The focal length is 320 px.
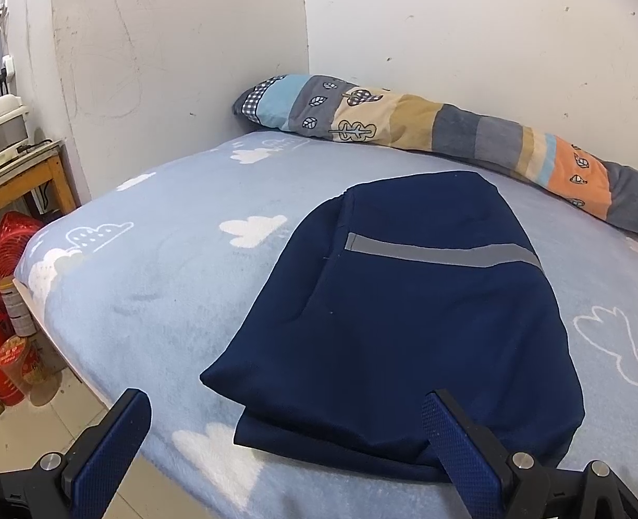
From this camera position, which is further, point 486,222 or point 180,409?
point 486,222

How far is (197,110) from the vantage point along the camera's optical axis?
0.845 m

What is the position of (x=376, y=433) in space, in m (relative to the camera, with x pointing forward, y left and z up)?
(0.158, -0.033, -0.094)

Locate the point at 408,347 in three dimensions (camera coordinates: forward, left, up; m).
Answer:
(0.204, -0.060, -0.057)

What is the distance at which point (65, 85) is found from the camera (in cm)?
46.8

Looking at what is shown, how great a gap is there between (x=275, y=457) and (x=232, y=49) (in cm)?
110.8

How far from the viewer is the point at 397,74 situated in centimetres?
115.0

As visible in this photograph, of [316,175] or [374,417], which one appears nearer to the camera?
[374,417]

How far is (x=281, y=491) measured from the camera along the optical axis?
0.169m

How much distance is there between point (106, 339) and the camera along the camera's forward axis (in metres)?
0.259

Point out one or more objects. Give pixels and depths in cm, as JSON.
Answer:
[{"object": "light blue cloud-print bed", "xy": [165, 273], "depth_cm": 34.2}, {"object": "navy garment", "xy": [400, 325], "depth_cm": 21.8}, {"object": "long patchwork bolster", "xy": [473, 137], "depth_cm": 68.2}]

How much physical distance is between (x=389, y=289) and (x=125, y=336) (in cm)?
24.4

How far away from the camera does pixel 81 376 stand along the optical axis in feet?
0.838

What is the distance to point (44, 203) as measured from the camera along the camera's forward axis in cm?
77.4

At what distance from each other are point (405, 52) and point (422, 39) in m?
0.099

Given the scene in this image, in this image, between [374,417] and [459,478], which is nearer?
[459,478]

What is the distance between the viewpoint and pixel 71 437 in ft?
1.589

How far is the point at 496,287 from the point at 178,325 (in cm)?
28.1
